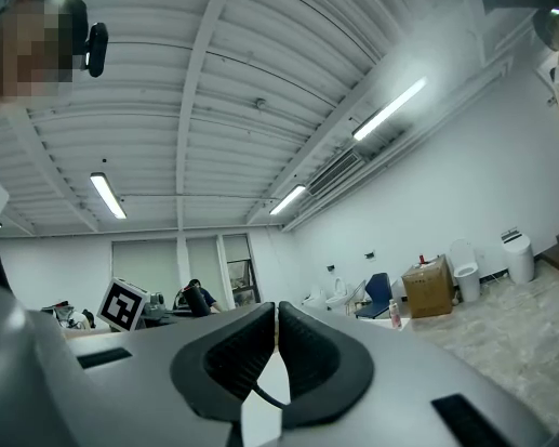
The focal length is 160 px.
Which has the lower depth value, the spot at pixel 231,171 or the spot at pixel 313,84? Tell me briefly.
The spot at pixel 313,84.

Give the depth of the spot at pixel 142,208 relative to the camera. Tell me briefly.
2.59 m, roughly.

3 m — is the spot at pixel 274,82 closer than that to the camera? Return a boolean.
True

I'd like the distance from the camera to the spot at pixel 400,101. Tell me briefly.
1.34 m from the camera.

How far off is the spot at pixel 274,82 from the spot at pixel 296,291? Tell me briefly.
About 4.47 m, straight-line.

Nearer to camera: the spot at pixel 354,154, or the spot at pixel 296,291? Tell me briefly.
That would be the spot at pixel 354,154.

